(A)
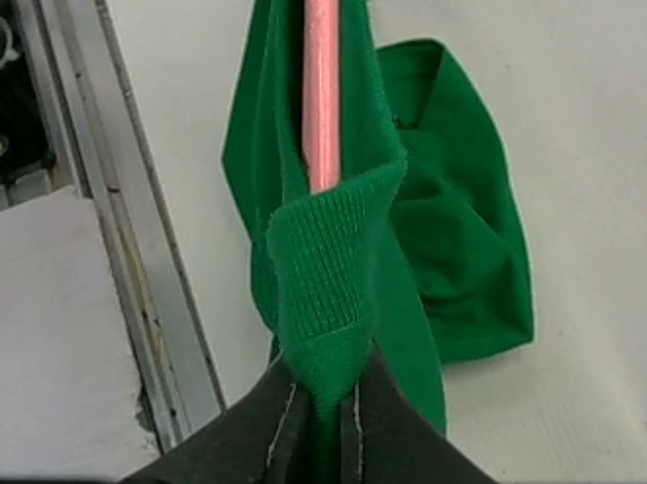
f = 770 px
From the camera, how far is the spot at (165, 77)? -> Approximately 54.5 cm.
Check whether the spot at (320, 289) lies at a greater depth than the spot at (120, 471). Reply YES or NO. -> NO.
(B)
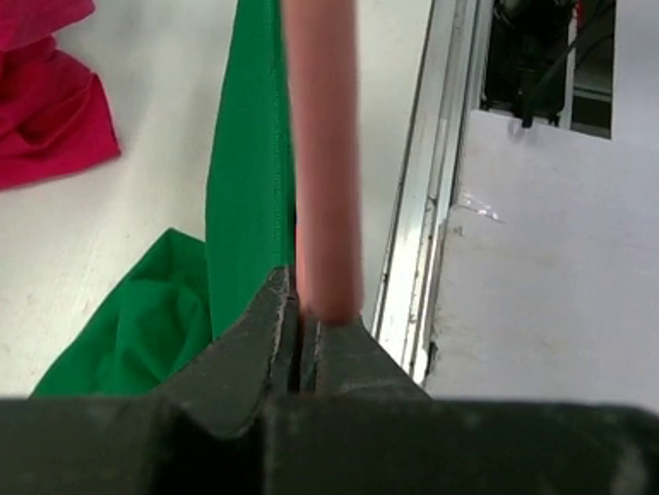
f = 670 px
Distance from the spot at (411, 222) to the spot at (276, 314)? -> Approximately 42.4 cm.
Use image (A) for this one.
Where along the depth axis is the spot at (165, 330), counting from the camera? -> Approximately 47.6 cm.
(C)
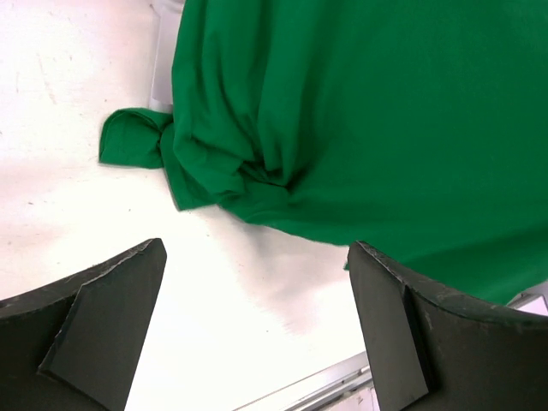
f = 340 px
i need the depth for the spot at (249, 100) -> Approximately 32.6 cm.
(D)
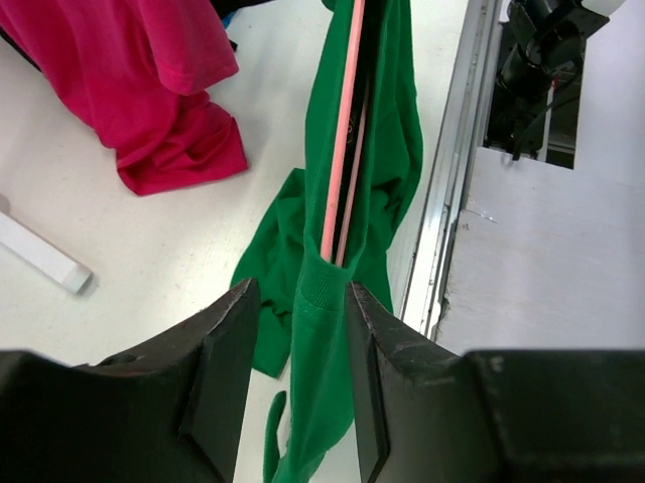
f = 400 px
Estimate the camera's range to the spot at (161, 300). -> Approximately 45.9 cm.
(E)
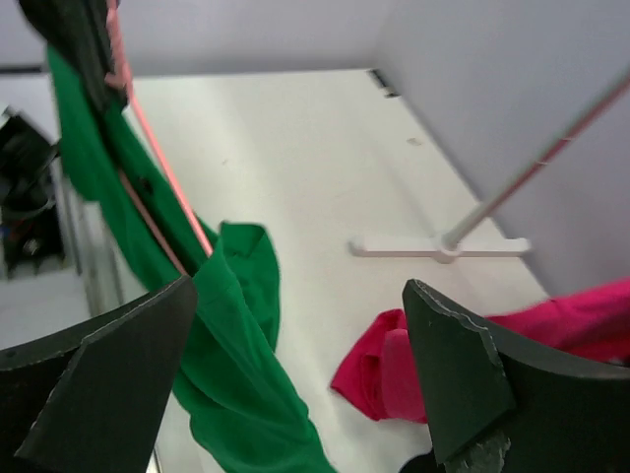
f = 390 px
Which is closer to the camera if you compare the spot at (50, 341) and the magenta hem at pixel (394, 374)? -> The spot at (50, 341).
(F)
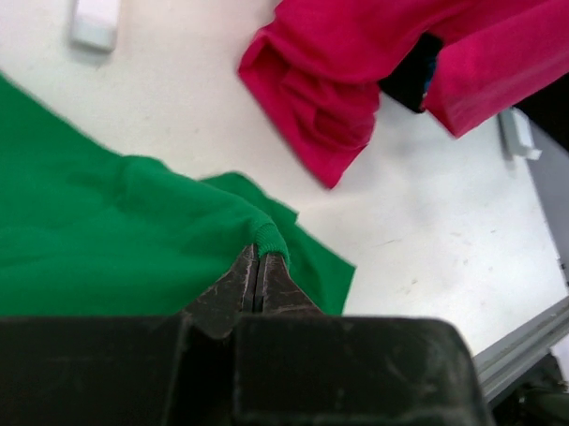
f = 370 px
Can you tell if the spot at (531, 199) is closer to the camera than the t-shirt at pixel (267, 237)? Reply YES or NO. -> NO.
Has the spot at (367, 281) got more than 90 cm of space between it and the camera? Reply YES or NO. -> NO.
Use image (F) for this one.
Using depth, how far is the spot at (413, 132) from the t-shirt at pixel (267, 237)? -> Approximately 38.2 cm.
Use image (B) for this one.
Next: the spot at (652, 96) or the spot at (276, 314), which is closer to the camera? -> The spot at (276, 314).
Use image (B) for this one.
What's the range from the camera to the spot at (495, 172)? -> Approximately 54.6 cm.
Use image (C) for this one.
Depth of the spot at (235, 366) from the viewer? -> Approximately 39.0 cm.
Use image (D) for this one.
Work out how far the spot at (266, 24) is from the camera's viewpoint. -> Approximately 57.7 cm.
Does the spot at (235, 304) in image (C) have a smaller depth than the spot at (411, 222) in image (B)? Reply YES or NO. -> YES.
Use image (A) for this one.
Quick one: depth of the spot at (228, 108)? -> Approximately 52.9 cm.
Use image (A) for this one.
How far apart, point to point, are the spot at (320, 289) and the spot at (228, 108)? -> Approximately 43.4 cm.
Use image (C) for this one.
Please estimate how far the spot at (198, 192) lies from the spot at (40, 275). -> Approximately 18.2 cm.
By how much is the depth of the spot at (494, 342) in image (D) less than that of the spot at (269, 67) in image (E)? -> 49.0 cm.
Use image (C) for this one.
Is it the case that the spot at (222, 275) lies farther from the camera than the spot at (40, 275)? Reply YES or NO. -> YES.
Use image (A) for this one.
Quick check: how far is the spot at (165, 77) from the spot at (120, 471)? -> Approximately 26.7 cm.
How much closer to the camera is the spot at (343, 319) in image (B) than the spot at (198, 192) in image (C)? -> 29.2 cm.
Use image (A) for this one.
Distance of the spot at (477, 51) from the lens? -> Approximately 52.2 cm.
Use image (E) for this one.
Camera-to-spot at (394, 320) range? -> Approximately 57.8 cm.
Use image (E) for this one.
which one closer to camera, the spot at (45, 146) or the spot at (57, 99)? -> The spot at (57, 99).
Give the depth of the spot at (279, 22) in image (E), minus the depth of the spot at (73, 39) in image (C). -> 42.2 cm.
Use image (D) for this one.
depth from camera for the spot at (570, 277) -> Approximately 44.7 cm.
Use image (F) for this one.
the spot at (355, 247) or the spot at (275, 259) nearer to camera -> The spot at (275, 259).
